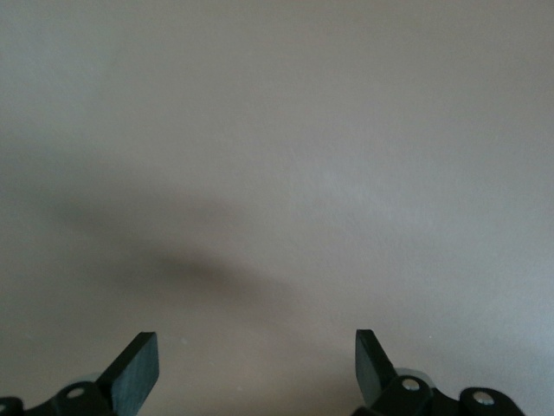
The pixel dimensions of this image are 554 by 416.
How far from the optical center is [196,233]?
27.1cm

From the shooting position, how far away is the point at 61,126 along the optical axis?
254mm

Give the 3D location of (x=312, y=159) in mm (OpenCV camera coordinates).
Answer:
(27, -43, 277)

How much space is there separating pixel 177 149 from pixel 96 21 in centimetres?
11.1

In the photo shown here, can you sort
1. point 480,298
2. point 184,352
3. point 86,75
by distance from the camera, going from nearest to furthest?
point 86,75 → point 184,352 → point 480,298

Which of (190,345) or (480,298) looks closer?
(190,345)

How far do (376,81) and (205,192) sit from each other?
0.550 ft

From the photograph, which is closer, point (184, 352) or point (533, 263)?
point (184, 352)

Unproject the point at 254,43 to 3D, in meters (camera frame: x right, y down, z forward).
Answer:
(-0.020, -0.133, 0.264)

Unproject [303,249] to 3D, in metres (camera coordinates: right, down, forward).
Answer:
(0.020, 0.031, 0.282)

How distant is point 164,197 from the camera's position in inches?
10.48

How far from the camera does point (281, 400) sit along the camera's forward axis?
29.1cm

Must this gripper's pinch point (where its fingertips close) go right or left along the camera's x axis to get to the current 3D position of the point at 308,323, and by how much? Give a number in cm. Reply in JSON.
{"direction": "right", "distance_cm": 3.5}

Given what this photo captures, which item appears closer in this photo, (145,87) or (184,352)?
(145,87)

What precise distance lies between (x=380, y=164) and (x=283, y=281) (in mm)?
128

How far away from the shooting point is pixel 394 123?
28.2 cm

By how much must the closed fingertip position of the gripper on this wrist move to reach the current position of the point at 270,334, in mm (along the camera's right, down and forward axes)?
(2, 43, 121)

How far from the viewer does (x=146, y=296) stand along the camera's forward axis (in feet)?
0.890

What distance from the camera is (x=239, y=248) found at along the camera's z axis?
10.87 inches

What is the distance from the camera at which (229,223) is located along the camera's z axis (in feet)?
0.898

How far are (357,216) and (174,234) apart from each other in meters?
0.152

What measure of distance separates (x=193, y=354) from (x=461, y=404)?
229mm

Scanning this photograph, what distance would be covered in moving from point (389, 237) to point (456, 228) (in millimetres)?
63

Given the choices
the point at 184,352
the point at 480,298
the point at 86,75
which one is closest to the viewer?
the point at 86,75

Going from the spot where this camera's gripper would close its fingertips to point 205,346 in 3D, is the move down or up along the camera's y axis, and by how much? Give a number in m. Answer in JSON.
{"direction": "down", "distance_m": 0.050}

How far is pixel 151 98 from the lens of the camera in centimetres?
25.9

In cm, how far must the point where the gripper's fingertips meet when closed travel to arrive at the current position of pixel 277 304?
12.1
